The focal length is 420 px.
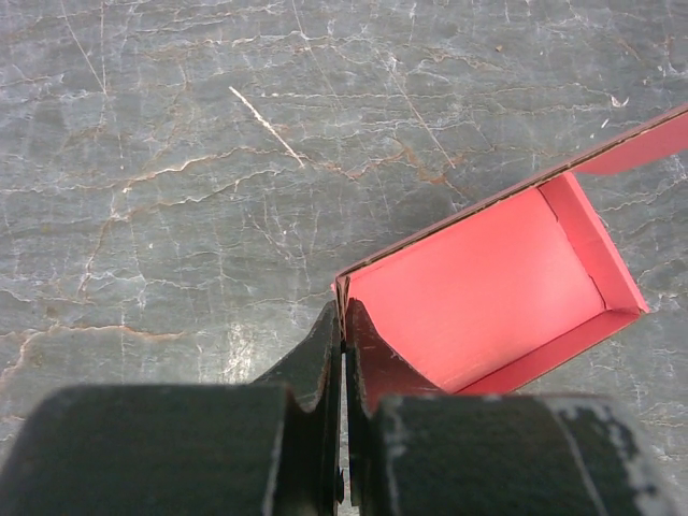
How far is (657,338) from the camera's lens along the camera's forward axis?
234mm

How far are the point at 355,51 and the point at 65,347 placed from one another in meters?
0.239

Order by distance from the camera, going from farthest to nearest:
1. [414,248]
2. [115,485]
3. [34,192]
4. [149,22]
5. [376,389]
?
[149,22] → [34,192] → [414,248] → [376,389] → [115,485]

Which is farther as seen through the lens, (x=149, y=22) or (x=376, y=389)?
(x=149, y=22)

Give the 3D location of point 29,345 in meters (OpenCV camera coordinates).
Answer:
(-0.169, 0.045, 0.219)

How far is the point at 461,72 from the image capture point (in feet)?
0.868

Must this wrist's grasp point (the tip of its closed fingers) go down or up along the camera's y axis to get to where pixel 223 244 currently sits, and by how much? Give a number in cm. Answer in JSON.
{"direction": "up", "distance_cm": 2.7}

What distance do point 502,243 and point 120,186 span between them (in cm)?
21.4

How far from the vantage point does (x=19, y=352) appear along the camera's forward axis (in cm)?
21.8

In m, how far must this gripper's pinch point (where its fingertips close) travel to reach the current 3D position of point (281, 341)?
0.087

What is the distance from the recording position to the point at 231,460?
0.030 metres

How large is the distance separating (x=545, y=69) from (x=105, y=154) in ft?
0.903

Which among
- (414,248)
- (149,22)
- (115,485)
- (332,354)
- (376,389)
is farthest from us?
(149,22)

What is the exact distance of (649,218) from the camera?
0.249m

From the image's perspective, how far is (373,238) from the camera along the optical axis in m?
0.239

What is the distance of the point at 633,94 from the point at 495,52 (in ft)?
0.303

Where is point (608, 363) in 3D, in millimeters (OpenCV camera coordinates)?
(142, 58, 230)

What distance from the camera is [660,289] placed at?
0.240 metres

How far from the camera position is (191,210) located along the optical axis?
0.238m

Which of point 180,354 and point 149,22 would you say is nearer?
point 180,354

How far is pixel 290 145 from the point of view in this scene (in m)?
0.249

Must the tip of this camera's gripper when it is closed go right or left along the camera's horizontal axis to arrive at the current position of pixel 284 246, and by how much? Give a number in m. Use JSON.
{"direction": "left", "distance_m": 0.035}

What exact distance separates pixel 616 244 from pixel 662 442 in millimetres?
109

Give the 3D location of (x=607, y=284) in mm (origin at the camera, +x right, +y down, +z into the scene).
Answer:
(128, 13, 207)

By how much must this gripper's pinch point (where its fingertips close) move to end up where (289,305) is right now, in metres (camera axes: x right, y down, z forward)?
(-0.031, 0.006, 0.080)

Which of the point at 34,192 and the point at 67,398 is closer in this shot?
the point at 67,398

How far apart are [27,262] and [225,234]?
0.108 metres
